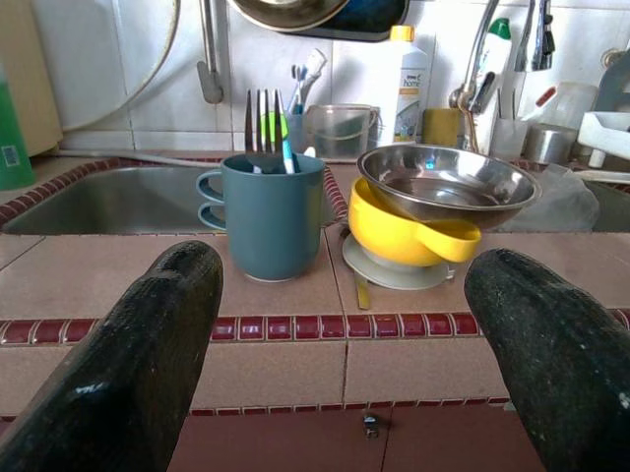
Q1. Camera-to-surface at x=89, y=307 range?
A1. Approx. 0.290 m

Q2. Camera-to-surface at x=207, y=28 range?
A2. Approx. 0.661 m

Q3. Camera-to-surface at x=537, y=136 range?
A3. Approx. 0.757 m

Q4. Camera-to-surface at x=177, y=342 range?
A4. Approx. 0.071 m

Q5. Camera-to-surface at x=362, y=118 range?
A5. Approx. 0.676 m

